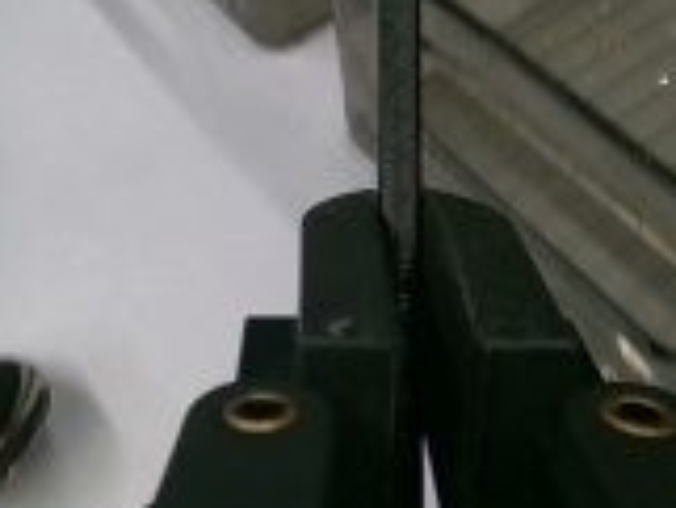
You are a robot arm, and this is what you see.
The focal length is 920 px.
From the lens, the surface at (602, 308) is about 0.189 m away.
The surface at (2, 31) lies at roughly 0.297 m from the camera.
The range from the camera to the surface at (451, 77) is 0.189 m.
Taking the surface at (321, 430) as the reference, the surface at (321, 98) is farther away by 0.200 m.
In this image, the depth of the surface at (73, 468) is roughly 0.211 m.
